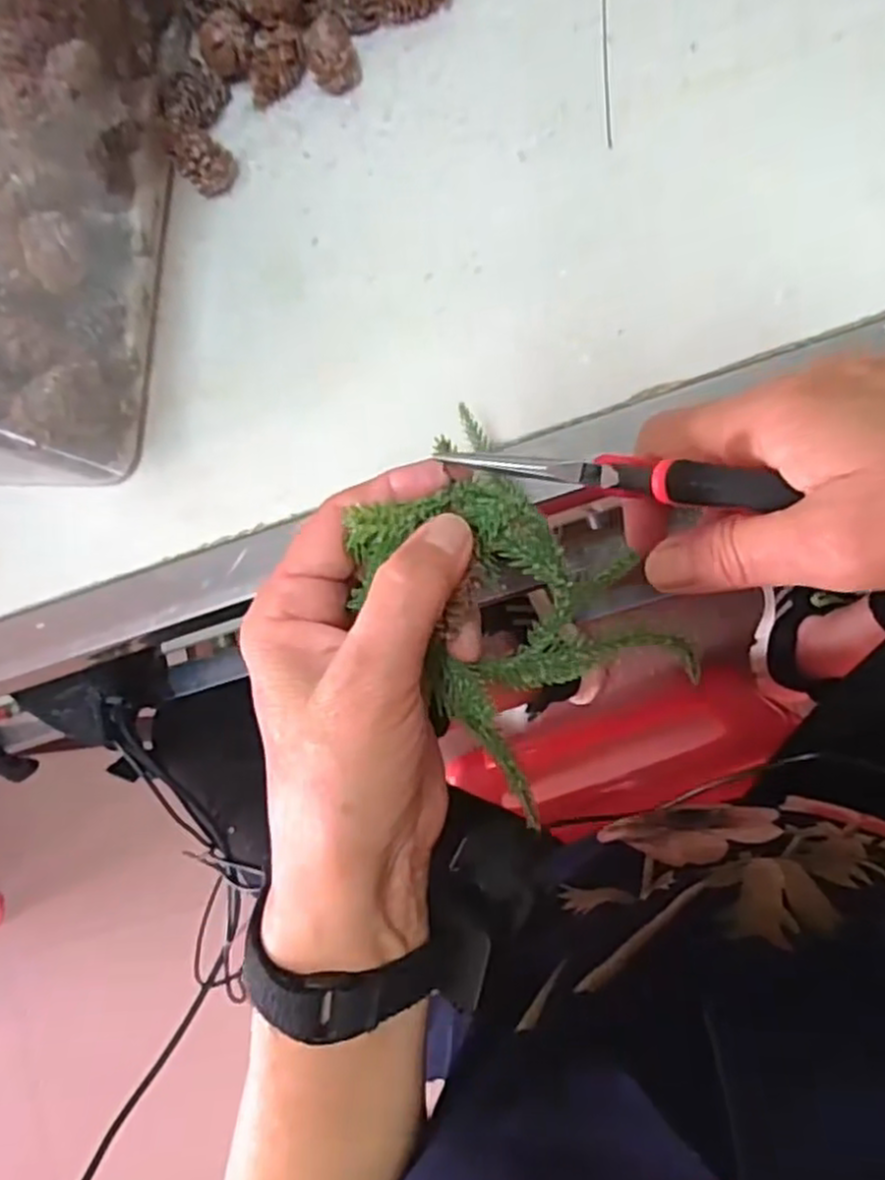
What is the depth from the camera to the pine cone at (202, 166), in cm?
35.0
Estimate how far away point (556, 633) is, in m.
0.215
